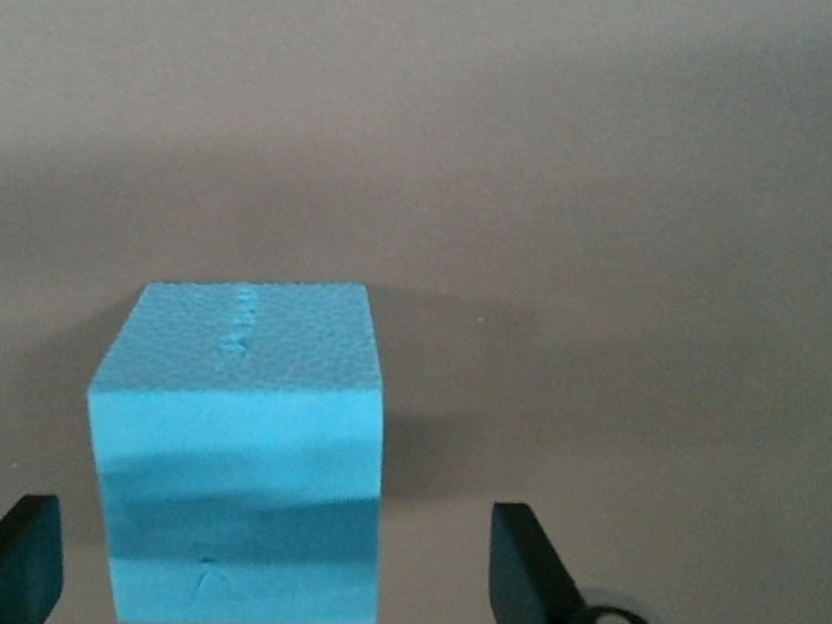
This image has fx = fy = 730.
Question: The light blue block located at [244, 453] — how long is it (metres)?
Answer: 0.080 metres end to end.

